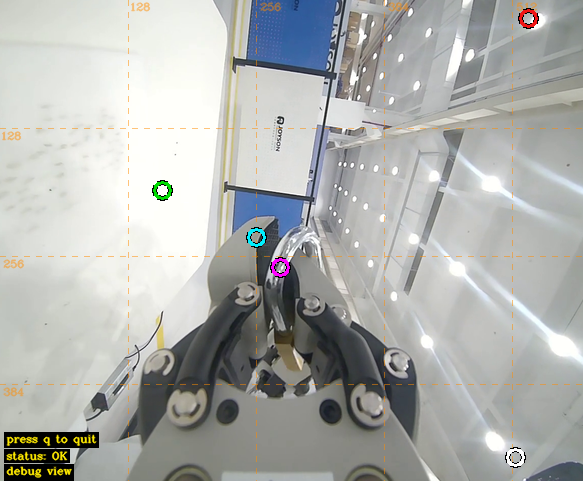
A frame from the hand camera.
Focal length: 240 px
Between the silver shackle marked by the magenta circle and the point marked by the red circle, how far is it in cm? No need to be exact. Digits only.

546

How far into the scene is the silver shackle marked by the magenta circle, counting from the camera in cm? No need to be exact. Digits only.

11

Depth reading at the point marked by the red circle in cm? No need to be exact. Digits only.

303

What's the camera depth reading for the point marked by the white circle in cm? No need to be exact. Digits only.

302

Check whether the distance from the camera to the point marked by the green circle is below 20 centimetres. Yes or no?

No

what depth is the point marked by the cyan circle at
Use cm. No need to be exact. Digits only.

11

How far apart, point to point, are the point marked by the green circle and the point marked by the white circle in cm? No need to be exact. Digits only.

533

